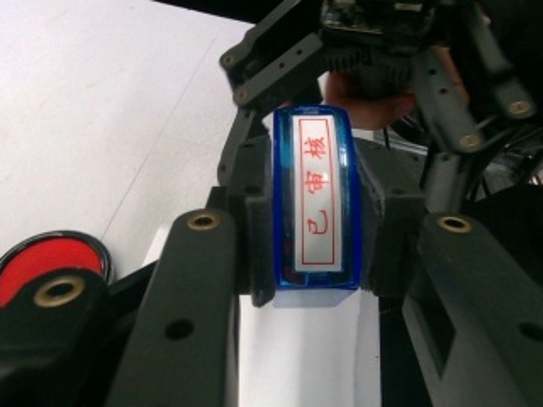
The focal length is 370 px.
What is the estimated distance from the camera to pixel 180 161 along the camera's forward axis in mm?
314

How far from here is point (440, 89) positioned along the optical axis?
0.15 meters

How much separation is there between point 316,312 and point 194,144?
0.592 ft

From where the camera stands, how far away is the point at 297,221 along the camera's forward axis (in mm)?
98

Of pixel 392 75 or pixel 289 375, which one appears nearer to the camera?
pixel 392 75

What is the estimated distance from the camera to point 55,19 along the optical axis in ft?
1.40

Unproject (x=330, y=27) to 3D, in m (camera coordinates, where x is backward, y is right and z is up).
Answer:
(-0.162, 0.026, 0.078)

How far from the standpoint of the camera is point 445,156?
140 mm

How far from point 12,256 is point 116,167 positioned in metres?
0.10

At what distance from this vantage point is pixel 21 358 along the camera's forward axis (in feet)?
0.16

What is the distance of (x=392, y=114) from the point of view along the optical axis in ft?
0.64

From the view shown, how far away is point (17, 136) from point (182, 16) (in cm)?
26.9

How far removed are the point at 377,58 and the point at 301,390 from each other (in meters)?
0.18

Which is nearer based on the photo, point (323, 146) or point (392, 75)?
point (323, 146)

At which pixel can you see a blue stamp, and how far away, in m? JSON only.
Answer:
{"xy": [314, 204], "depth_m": 0.098}

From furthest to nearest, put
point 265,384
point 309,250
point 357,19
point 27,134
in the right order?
point 27,134
point 265,384
point 357,19
point 309,250

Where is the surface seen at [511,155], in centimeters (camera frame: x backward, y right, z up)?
(-86.9, 58.3, 11.7)

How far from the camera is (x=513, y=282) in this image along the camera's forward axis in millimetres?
61
